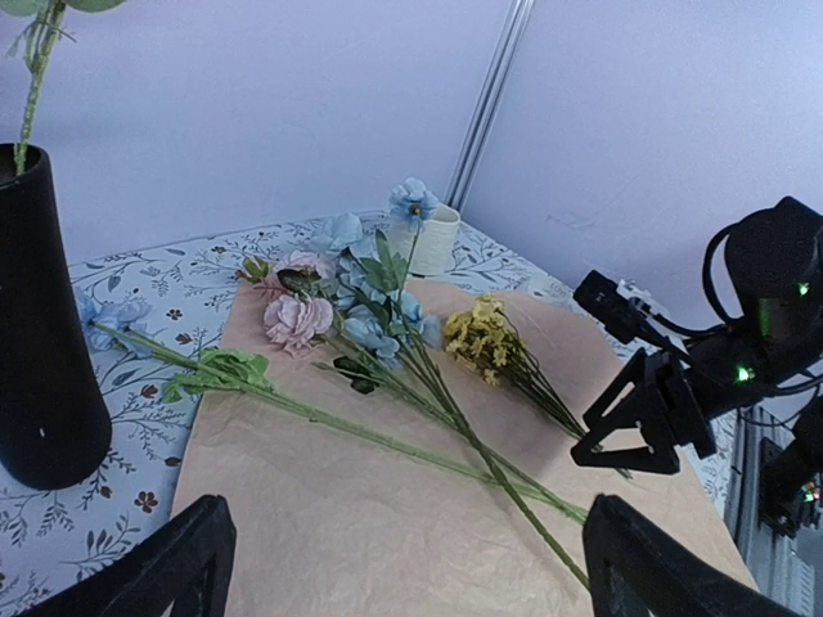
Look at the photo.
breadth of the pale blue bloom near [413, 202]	4.9 centimetres
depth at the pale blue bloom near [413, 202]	50.8 centimetres
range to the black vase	19.6 centimetres
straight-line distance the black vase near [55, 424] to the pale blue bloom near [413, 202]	42.5 centimetres
